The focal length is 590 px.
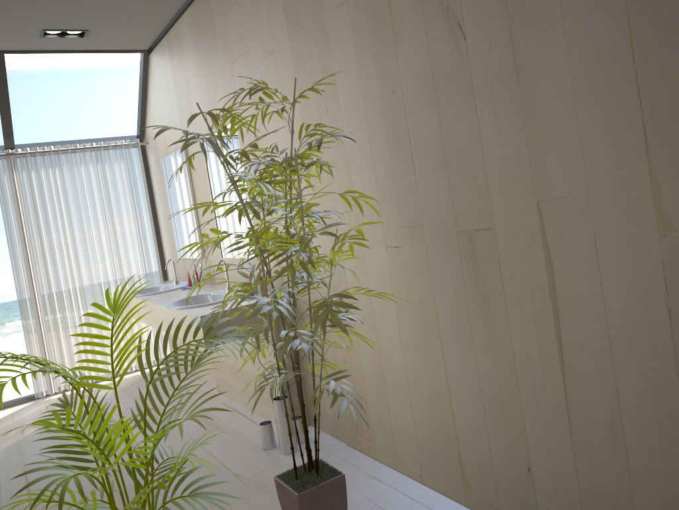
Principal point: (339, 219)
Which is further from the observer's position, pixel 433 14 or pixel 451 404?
pixel 451 404

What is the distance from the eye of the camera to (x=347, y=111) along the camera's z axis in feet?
8.46

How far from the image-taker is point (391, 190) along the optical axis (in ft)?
7.86

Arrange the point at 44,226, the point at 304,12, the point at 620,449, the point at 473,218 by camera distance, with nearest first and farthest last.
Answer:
the point at 620,449 → the point at 473,218 → the point at 304,12 → the point at 44,226

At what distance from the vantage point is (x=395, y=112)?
2.30 metres

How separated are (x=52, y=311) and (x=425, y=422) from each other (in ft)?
12.4

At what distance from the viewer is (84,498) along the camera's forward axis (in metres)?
1.48

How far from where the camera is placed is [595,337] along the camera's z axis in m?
1.68

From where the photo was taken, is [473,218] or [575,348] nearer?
[575,348]

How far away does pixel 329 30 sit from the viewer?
8.52ft

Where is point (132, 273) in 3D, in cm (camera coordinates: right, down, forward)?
(-186, 48, 529)

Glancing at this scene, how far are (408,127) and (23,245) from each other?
3956mm

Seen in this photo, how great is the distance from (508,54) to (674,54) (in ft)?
1.65

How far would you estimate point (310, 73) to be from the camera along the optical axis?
279cm

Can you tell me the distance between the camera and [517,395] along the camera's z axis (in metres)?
1.98

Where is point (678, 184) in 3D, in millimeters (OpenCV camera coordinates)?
(821, -84, 1423)

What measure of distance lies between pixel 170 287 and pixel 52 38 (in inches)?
82.1

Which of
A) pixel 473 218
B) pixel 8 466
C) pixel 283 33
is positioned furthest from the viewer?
pixel 8 466

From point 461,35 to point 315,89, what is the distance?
0.60 meters

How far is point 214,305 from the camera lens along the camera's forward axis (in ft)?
11.1

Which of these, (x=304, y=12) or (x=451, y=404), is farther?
(x=304, y=12)

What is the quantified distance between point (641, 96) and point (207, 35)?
9.79 feet

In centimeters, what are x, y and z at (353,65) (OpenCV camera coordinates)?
(6, -65, 249)
